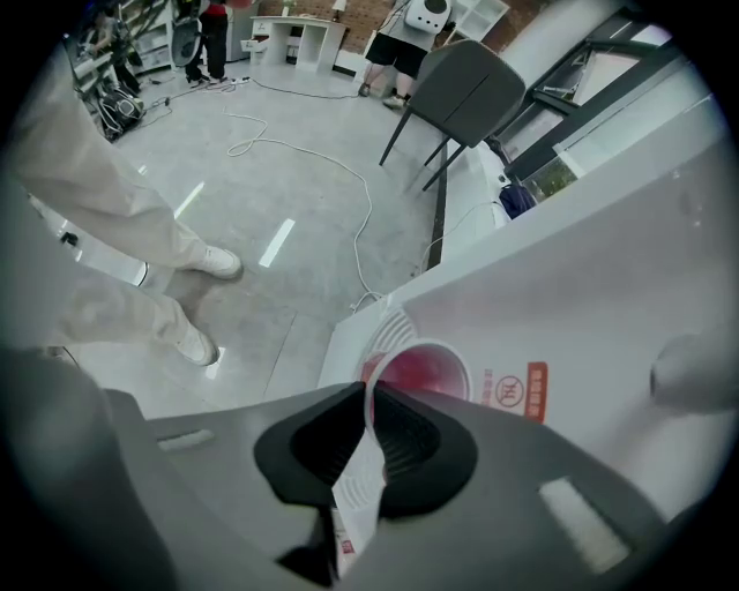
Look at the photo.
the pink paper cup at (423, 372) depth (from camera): 12.7 cm
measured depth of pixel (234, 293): 50.1 cm
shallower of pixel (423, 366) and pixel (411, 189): pixel (423, 366)
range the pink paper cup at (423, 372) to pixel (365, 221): 75.8 cm
